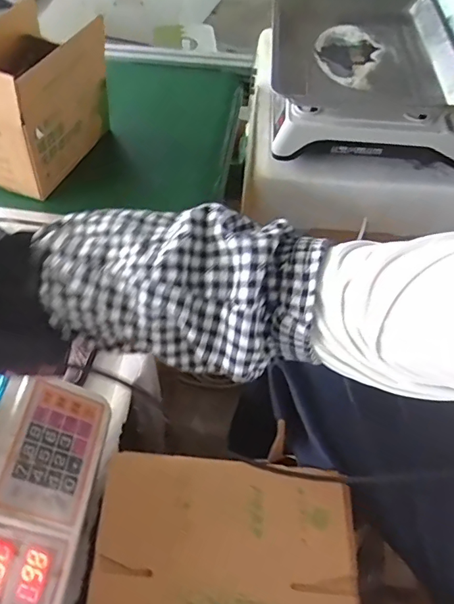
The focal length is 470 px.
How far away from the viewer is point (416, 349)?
10.06 inches

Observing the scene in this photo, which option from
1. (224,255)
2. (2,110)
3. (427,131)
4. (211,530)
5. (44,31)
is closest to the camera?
(224,255)

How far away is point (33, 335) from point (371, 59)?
74.0cm

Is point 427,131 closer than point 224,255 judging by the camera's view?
No

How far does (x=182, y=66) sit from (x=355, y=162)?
1.271 feet

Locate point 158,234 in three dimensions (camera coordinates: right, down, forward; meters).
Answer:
(-0.045, -0.045, 0.303)

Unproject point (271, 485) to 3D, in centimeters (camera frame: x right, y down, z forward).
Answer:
(4.0, 17.1, 45.5)

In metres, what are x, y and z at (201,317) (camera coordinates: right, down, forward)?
(-0.016, 0.009, 0.283)

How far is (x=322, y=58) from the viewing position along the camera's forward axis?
0.768m

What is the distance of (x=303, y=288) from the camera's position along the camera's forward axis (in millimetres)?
274

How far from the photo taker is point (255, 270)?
10.55 inches

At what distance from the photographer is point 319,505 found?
1.462 ft

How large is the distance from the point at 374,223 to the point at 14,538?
0.681 metres

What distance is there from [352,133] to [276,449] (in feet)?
1.510

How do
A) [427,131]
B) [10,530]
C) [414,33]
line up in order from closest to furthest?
[10,530] → [427,131] → [414,33]

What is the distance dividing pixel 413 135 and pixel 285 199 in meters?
0.221

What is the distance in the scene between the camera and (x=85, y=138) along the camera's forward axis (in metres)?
0.638

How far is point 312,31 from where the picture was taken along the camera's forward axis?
101.8 centimetres

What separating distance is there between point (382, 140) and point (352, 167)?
83 mm

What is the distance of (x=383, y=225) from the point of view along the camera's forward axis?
31.68 inches

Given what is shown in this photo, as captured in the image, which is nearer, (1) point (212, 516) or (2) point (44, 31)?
(1) point (212, 516)

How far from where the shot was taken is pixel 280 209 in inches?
33.47

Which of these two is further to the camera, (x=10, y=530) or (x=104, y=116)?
(x=104, y=116)
